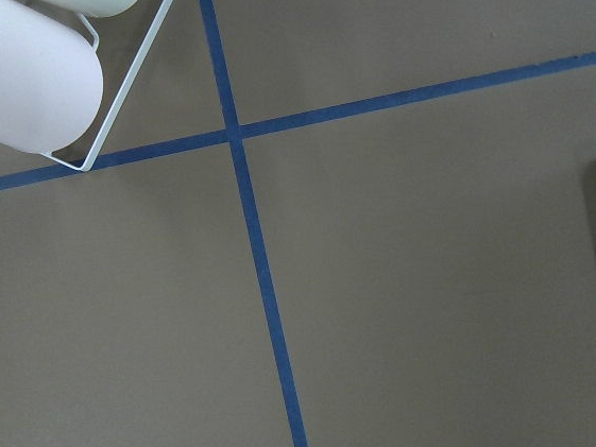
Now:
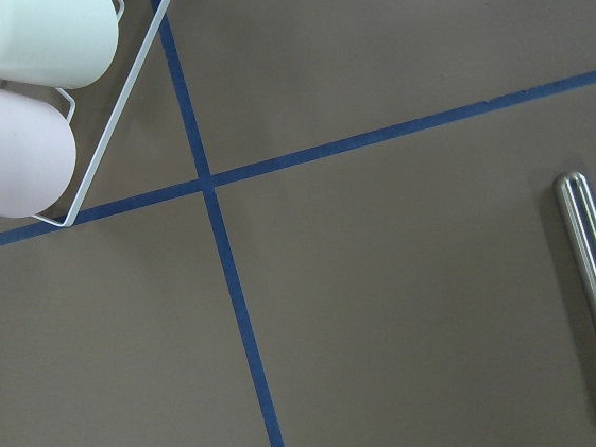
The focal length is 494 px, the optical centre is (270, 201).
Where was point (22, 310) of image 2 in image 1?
[34, 256]
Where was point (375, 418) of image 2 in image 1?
[395, 389]
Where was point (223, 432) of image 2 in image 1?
[237, 393]
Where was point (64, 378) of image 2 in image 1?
[74, 329]
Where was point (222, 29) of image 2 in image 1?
out of view
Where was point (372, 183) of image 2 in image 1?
[409, 144]
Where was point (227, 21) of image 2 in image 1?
out of view
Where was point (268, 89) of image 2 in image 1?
[305, 37]
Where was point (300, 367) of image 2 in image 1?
[321, 332]
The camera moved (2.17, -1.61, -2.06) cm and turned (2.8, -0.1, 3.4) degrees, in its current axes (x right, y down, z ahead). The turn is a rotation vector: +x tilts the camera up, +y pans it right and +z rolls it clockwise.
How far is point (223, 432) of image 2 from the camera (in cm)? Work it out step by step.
In image 1: (237, 393)
Lens distortion: small
Without the rotation = (237, 393) rotated by (-2.8, 0.1, -3.4) degrees = (250, 423)
Disparity in x = 250 - 223 = 27 px
Pixels from centre = 250 - 270 = -20 px
Depth = (focal length * move right - pixels from centre * move ahead) / disparity = (494 * 2.17 - (-20) * (-2.06)) / 27 = (1071.98 - 41.2) / 27 = 1030.78 / 27 = 38.2 cm
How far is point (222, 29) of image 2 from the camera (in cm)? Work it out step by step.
In image 1: out of view, so can't triangulate
Estimated depth ≈ 39.7 cm
